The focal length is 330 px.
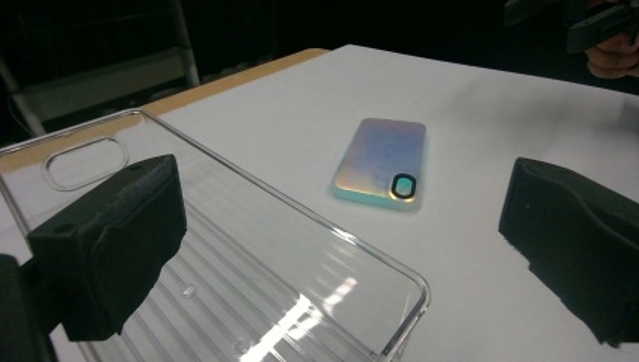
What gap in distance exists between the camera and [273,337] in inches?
7.24

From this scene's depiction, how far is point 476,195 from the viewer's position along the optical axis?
28.5cm

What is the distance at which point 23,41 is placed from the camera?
1.299 meters

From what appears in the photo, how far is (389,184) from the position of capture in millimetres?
284

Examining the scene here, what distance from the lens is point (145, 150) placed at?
0.991ft

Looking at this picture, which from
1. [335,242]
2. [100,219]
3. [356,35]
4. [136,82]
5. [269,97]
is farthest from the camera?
[136,82]

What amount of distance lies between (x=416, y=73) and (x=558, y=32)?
0.509m

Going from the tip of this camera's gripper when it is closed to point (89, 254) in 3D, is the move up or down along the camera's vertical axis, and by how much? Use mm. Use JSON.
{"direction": "down", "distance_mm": 18}

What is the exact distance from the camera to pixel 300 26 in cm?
145.6

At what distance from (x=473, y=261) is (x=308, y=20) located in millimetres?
1432

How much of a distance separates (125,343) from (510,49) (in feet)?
3.484

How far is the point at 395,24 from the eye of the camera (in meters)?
1.189

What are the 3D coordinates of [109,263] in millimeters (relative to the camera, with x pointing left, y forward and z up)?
(40, 62, -16)

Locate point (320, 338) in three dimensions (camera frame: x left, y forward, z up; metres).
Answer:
(0.000, 0.183, -0.088)

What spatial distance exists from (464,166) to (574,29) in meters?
0.142

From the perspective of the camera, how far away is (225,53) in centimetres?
239.8

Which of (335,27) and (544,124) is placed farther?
(335,27)

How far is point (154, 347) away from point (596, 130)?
484mm

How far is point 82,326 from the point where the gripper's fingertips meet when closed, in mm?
75

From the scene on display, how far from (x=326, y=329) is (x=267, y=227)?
0.096 metres

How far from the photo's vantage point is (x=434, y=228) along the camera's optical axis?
252 mm

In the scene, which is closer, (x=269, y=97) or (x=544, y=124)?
(x=544, y=124)

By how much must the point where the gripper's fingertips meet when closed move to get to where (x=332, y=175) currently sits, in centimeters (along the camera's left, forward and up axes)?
(-0.7, 20.5, 0.1)

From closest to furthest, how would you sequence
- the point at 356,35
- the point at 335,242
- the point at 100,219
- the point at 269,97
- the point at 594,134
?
the point at 100,219, the point at 335,242, the point at 594,134, the point at 269,97, the point at 356,35

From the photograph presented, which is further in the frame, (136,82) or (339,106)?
(136,82)

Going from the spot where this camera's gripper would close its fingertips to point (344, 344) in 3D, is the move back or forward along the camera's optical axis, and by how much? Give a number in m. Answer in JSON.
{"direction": "forward", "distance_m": 0.072}

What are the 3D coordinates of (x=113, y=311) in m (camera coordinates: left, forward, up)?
(0.041, 0.064, -0.026)
